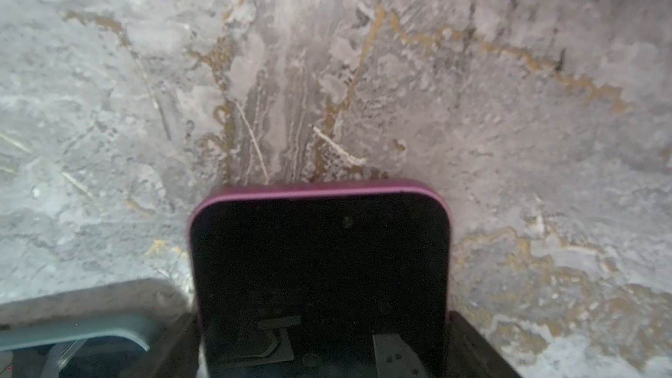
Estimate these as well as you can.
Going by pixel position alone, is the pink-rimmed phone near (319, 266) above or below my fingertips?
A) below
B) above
B) above
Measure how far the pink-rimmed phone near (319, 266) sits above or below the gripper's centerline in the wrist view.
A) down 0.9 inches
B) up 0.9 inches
B) up 0.9 inches
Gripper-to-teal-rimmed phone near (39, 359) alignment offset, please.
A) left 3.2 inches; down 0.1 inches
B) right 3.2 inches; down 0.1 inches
A) left 3.2 inches; down 0.1 inches
